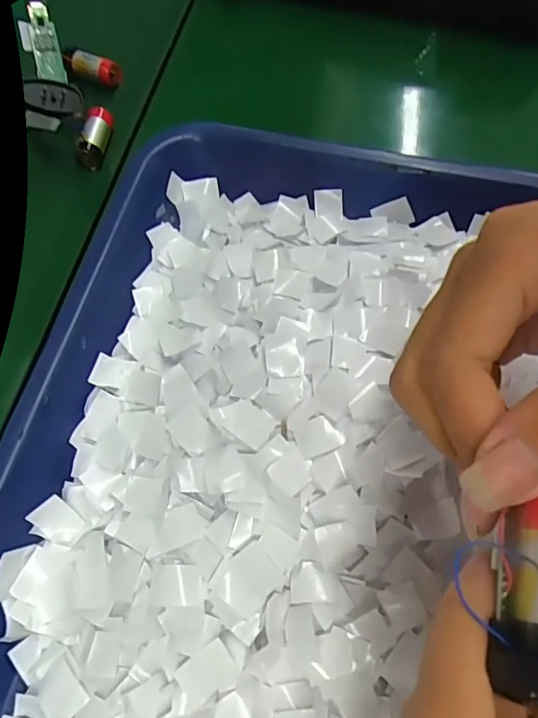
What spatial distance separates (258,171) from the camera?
0.272 metres

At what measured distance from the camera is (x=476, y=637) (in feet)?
0.348

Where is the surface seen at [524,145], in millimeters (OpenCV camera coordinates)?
(218, -182, 422)

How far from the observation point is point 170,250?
0.261 meters

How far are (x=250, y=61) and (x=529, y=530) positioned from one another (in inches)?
18.08

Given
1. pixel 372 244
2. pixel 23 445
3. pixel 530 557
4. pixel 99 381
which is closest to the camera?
pixel 530 557

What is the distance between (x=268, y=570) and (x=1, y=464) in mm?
116

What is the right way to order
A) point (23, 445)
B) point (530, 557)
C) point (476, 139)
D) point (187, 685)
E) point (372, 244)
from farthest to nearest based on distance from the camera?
point (476, 139) → point (372, 244) → point (23, 445) → point (187, 685) → point (530, 557)

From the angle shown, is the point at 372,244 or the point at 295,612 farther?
the point at 372,244

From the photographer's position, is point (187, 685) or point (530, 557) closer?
point (530, 557)

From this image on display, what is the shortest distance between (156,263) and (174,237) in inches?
0.72

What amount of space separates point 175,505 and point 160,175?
0.170 metres

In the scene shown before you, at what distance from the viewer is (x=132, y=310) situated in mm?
250

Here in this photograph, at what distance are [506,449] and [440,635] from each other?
4.5cm

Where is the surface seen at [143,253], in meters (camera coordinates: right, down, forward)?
(-0.065, -0.055, 0.258)

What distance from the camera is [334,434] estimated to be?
20.7cm

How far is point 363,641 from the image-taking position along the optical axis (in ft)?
0.609

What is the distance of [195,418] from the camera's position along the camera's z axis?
0.218m

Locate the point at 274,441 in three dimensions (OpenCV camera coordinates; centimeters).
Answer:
(0.2, 3.4, 20.6)

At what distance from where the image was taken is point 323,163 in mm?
266

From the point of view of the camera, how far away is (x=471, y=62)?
0.363 metres

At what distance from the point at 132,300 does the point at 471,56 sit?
30.6 centimetres

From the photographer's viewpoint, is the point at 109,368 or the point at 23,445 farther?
the point at 109,368
